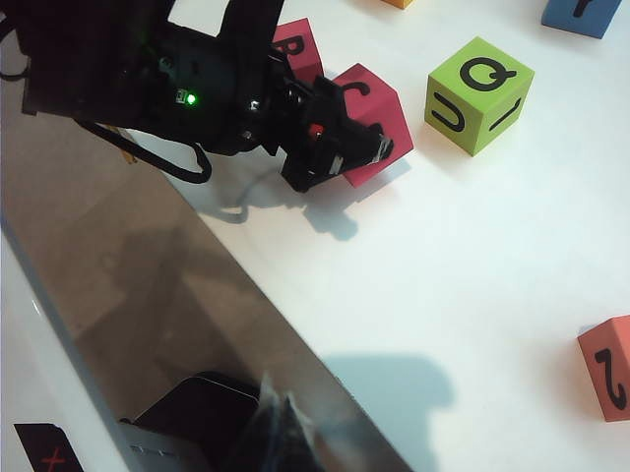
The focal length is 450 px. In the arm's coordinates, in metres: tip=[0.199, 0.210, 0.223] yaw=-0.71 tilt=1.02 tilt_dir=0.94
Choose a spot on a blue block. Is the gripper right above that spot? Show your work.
Blue block: at (585, 17)
Where the gripper would land: (381, 455)
Error right in the picture ≈ 0.194 m
Error up in the picture ≈ 0.313 m
Picture right, in the arm's axes = (cos(yaw), sin(yaw)) = (cos(-0.71), sin(-0.71)) = (0.758, -0.652)
Picture up, in the arm's axes = (-sin(yaw), cos(yaw)) = (0.652, 0.758)
Move = error right × picture right + error up × picture up = 0.194 × (0.758, -0.652) + 0.313 × (0.652, 0.758) = (0.351, 0.111) m
New position = tip + move = (0.199, 0.210) + (0.351, 0.111) = (0.550, 0.321) m
Distance to move = √(0.351² + 0.111²) = 0.368 m
Lined up (within 0.02 m)? 0.368 ≥ 0.02, so no
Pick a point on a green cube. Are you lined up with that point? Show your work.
Green cube: at (477, 90)
Where the gripper would land: (381, 455)
Error right in the picture ≈ 0.092 m
Error up in the picture ≈ 0.218 m
Picture right, in the arm's axes = (cos(yaw), sin(yaw)) = (cos(-0.71), sin(-0.71)) = (0.758, -0.652)
Picture up, in the arm's axes = (-sin(yaw), cos(yaw)) = (0.652, 0.758)
Move = error right × picture right + error up × picture up = 0.092 × (0.758, -0.652) + 0.218 × (0.652, 0.758) = (0.212, 0.105) m
New position = tip + move = (0.199, 0.210) + (0.212, 0.105) = (0.411, 0.315) m
Distance to move = √(0.212² + 0.105²) = 0.237 m
Lined up (within 0.02 m)? 0.237 ≥ 0.02, so no
